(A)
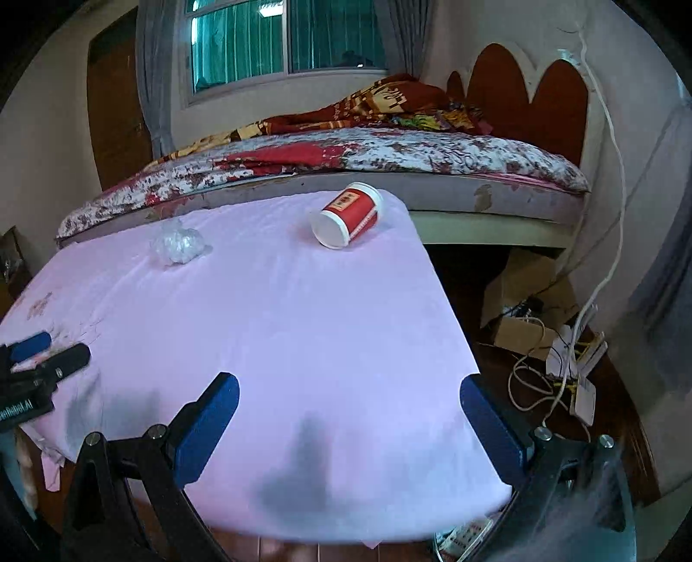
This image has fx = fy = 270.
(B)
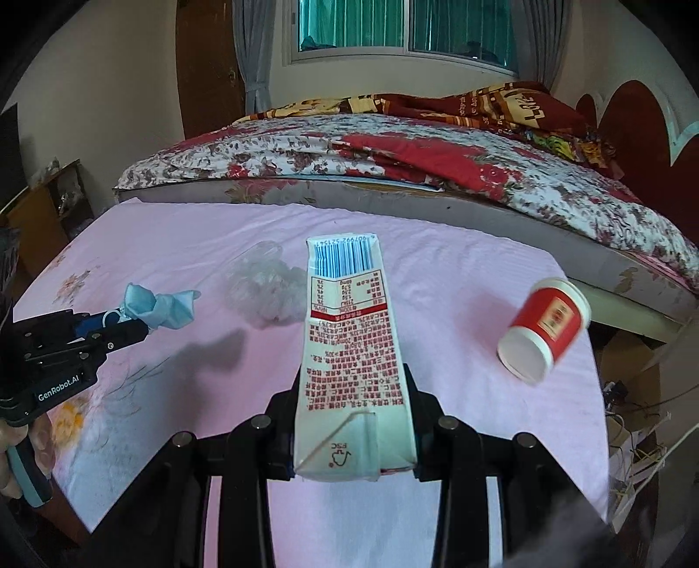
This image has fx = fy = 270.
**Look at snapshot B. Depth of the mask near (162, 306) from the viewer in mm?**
The camera is 149 mm from the mask near (162, 306).

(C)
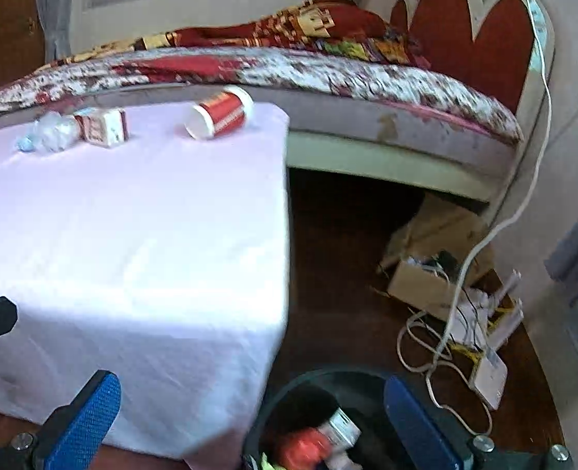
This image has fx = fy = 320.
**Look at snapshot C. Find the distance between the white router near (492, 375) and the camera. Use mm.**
Approximately 617 mm.

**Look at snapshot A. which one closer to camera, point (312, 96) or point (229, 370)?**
Looks like point (229, 370).

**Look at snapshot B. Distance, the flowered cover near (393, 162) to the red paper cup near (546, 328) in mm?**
Around 354 mm.

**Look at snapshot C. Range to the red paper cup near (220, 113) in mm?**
Approximately 404 mm.

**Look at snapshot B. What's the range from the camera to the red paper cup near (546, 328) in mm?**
Approximately 168 mm.

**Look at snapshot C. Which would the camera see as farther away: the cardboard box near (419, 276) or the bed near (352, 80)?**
The cardboard box, I'd say.

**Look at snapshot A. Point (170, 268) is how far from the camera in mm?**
Roughly 335 mm.

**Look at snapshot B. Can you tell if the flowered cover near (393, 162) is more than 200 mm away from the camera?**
Yes

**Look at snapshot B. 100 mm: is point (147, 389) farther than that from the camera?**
Yes

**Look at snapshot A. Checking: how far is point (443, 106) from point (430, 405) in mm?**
1416 mm

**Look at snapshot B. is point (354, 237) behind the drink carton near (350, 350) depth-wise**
Yes

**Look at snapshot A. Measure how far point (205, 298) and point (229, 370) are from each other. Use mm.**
118 mm

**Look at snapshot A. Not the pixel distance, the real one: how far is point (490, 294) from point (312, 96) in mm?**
About 1762 mm.

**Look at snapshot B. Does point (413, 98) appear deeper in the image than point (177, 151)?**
Yes

